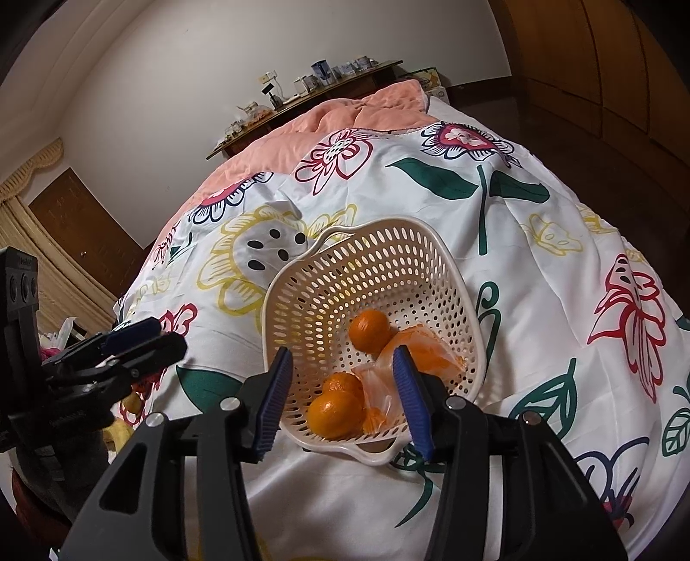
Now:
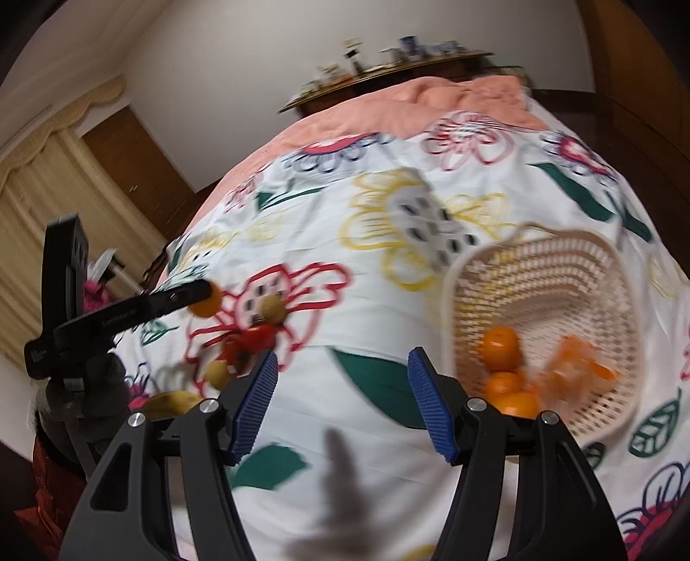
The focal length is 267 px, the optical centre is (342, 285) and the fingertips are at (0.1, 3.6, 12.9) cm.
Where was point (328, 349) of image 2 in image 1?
[177, 367]
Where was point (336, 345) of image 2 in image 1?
[179, 364]
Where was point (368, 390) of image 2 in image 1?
[191, 394]
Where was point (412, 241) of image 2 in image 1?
[246, 272]
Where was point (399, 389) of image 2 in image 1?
[214, 391]
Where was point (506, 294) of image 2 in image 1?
[339, 300]
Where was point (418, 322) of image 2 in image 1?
[238, 339]
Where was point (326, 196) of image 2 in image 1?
[199, 247]
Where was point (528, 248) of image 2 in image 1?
[334, 253]
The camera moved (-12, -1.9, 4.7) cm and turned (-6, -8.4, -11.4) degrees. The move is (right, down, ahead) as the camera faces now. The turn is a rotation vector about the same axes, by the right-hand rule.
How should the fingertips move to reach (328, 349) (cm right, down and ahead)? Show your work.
Same point in image 1: (177, 367)
Lens distortion: too large to triangulate
Depth: about 17.8 cm
Right of the camera = (x - centre x) * depth / focal length = (328 - 342) * 17.8 / 267 = -0.9 cm
Down from the camera = (y - centre y) * depth / focal length = (349 - 285) * 17.8 / 267 = 4.3 cm
From the fingertips = (right, down, depth) - fingertips = (-0.9, 4.3, 17.8) - (0.1, 3.6, 12.9) = (-1.0, 0.7, 4.9) cm
Between the fingers? no
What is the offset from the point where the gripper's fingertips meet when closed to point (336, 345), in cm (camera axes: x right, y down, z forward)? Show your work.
Same point in image 1: (179, 364)
Lens distortion: too large to triangulate
Depth: about 17.7 cm
Right of the camera = (x - centre x) * depth / focal length = (336 - 342) * 17.7 / 267 = -0.4 cm
Down from the camera = (y - centre y) * depth / focal length = (345 - 285) * 17.7 / 267 = 4.0 cm
From the fingertips = (right, down, depth) - fingertips = (-0.4, 4.0, 17.7) - (0.1, 3.6, 12.9) = (-0.5, 0.4, 4.8) cm
Between the fingers? no
